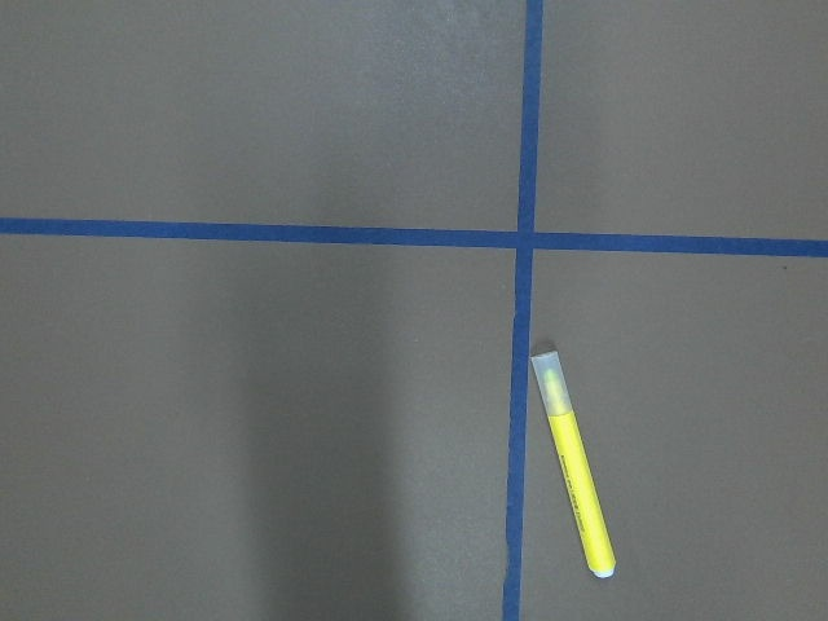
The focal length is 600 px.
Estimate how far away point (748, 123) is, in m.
0.353
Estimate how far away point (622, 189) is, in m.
0.357
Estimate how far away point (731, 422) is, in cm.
35.7
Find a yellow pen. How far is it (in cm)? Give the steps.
Location: (590, 524)
Endpoints: (543, 353), (605, 578)
Span in pixels = √((605 - 543)² + (578 - 353)²) = 233 px
True span ≈ 13.7 cm
Distance = focal length · true span / span in pixels = 600 · 13.7 / 233 = 35.3 cm
